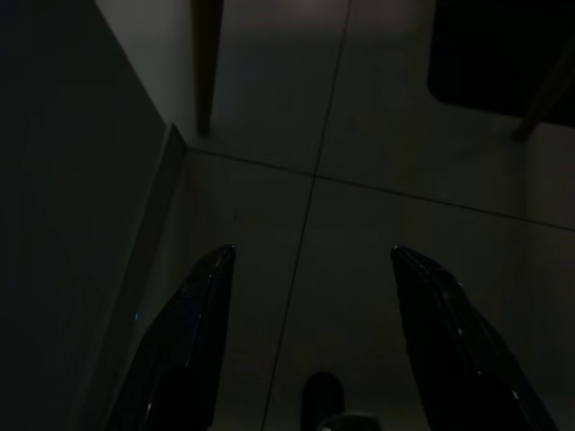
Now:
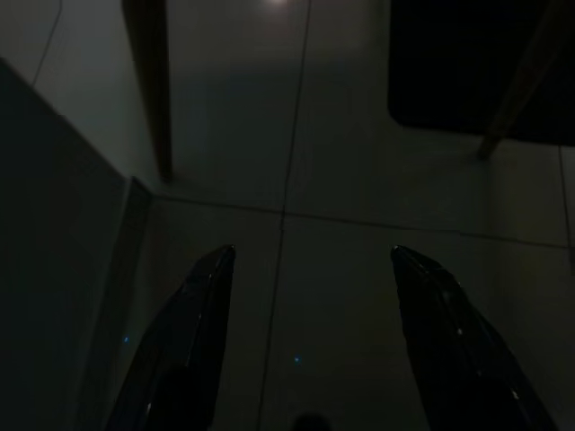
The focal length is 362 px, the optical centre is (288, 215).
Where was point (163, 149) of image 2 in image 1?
[203, 101]
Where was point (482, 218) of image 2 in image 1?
[513, 200]
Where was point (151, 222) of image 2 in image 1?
[185, 173]
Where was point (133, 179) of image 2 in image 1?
[173, 125]
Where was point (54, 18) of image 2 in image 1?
out of view
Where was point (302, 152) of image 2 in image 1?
[338, 118]
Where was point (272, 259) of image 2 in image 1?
[301, 219]
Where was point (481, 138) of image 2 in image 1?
[519, 121]
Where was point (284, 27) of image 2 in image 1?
out of view
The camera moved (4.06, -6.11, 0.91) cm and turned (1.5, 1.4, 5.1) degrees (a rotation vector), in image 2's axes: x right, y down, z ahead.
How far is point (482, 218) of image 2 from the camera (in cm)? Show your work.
Same point in image 1: (513, 200)
Lens distortion: small
Without the rotation = (513, 200) rotated by (-1.5, -1.4, -5.1) degrees = (499, 190)
Shift in y = 190 - 218 = -28 px
Pixels from centre = 190 - 215 = -25 px
Depth = (focal length × move down - pixels from centre × move ahead) / shift = (362 × (-6.11) - (-25) × 0.91) / (-28) = (-2211.82 - (-22.75)) / (-28) = -2189.07 / (-28) = 78.2 cm
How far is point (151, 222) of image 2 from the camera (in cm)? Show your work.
Same point in image 1: (185, 173)
Lens distortion: small
Without the rotation = (185, 173) rotated by (-1.5, -1.4, -5.1) degrees = (173, 192)
Shift in y = 192 - 222 = -30 px
Pixels from centre = 192 - 215 = -23 px
Depth = (focal length × move down - pixels from centre × move ahead) / shift = (362 × (-6.11) - (-23) × 0.91) / (-30) = (-2211.82 - (-20.93)) / (-30) = -2190.89 / (-30) = 73.0 cm
